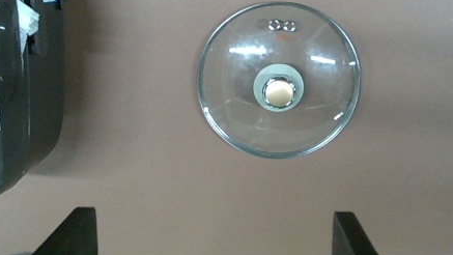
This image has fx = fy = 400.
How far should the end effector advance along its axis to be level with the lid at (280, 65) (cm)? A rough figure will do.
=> roughly 41 centimeters
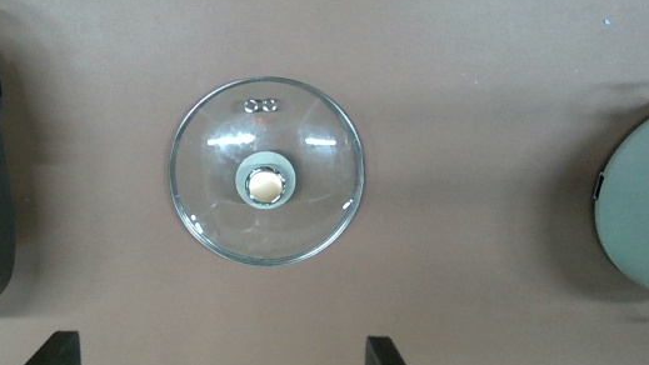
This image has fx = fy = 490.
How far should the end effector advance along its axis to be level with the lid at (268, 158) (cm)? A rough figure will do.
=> roughly 41 centimeters
